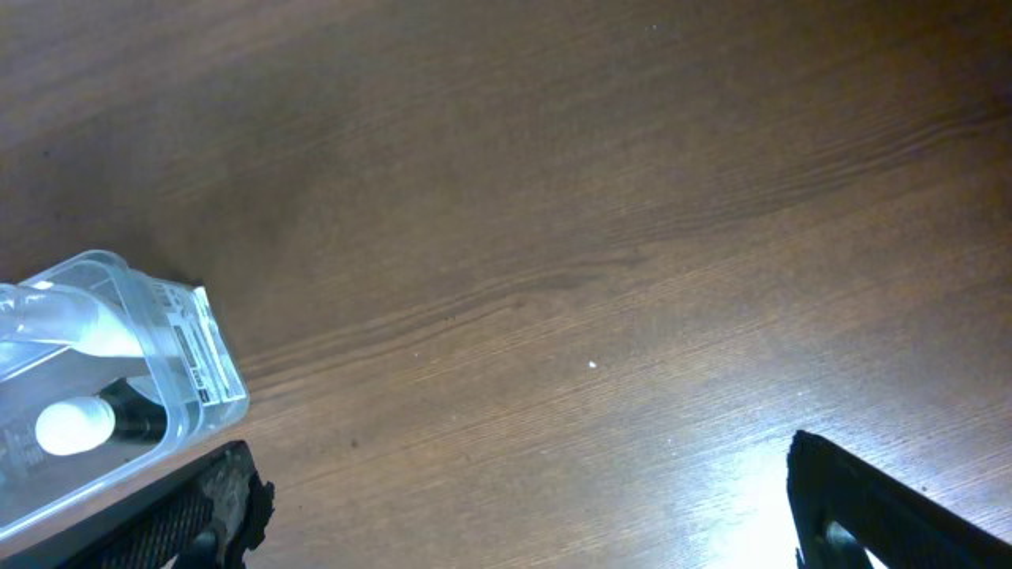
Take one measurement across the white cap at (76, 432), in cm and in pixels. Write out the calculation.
Physical size ≈ 3.1 cm
Edge pixels: (68, 399), (81, 451)
Size in the image = √((81 − 68)² + (451 − 399)²) = 54 px
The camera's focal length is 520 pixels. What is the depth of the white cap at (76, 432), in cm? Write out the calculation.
Distance = focal length × physical size / size in the image = 520 × 3.1 / 54 = 29.9 cm
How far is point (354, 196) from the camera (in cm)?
40.8
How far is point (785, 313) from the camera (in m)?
0.382
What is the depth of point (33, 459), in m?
0.397
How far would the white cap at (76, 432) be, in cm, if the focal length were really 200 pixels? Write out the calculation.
Distance = focal length × physical size / size in the image = 200 × 3.1 / 54 = 11.5 cm
